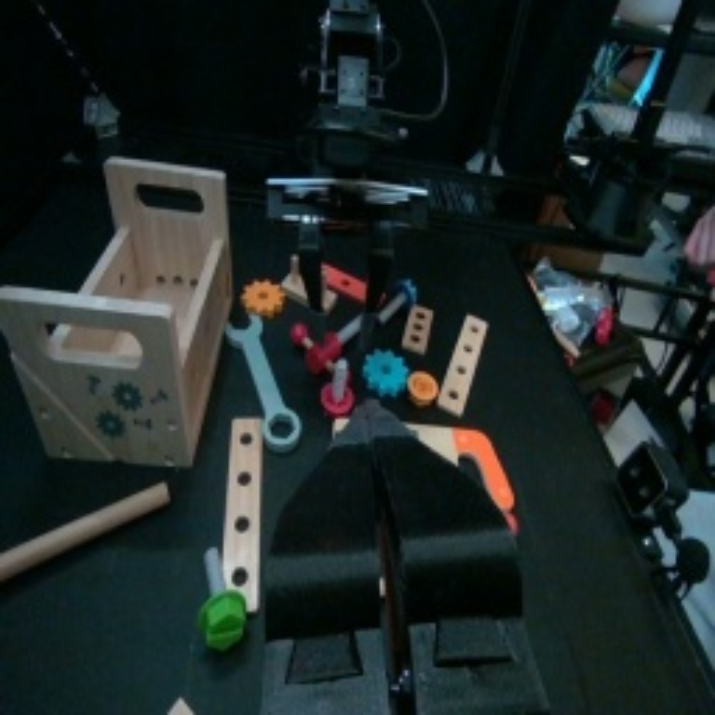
depth to the surface at (37, 261) (metres) ... 0.53
Euclidean distance the surface at (303, 453) to the surface at (37, 261) (metres) ... 0.39
farther from camera (the surface at (495, 230) vs the surface at (470, 448)) ... surface at (495, 230)
